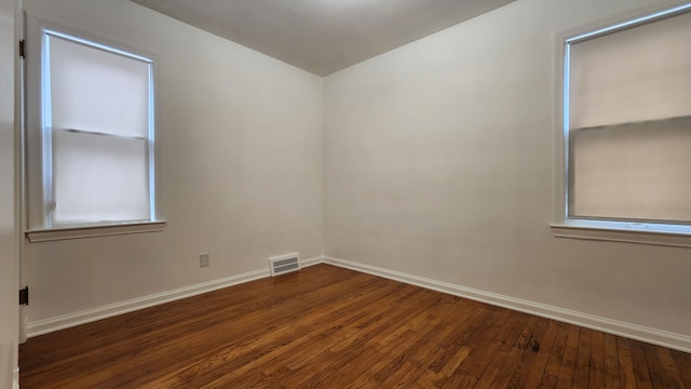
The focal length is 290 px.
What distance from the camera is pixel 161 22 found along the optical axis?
2676 mm

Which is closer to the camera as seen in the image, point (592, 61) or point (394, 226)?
point (592, 61)

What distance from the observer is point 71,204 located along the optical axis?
89.7 inches

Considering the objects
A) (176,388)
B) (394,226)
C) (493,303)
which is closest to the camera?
(176,388)

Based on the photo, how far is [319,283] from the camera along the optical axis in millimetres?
3246

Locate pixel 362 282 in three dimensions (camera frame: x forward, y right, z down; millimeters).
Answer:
(3285, 190, 998)

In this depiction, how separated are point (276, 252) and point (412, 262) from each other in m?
1.67

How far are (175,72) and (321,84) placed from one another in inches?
76.1

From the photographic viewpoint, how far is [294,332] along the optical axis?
7.01 ft

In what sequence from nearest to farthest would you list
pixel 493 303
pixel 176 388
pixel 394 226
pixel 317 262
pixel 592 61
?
pixel 176 388
pixel 592 61
pixel 493 303
pixel 394 226
pixel 317 262

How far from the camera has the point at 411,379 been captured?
5.29ft

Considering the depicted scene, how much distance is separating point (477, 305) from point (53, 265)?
3467 millimetres

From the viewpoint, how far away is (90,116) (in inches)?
92.9

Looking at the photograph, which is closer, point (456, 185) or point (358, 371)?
point (358, 371)

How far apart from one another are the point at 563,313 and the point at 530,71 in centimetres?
200

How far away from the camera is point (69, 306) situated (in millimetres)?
2230

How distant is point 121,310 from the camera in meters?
2.46

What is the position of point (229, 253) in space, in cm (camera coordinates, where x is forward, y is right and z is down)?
(319, -128, 65)

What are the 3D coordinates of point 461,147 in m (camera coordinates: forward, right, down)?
(2.87, 1.15, -0.47)

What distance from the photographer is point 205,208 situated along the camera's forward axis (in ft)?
9.83

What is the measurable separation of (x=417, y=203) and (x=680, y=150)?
1963 mm

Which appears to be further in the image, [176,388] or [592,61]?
[592,61]

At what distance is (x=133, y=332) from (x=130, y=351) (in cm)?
30
